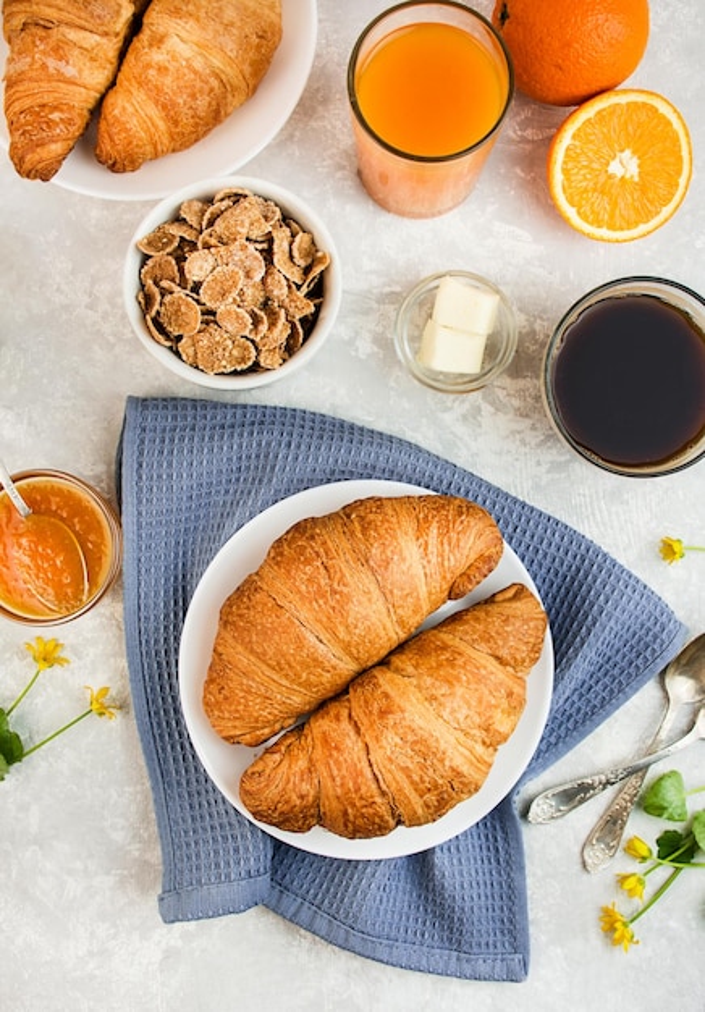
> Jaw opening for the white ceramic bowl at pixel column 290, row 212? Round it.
10 centimetres.
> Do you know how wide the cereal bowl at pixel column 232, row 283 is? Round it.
10 centimetres.
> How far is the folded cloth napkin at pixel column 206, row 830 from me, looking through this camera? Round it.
78 centimetres.
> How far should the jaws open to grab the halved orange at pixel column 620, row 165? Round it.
7 centimetres.
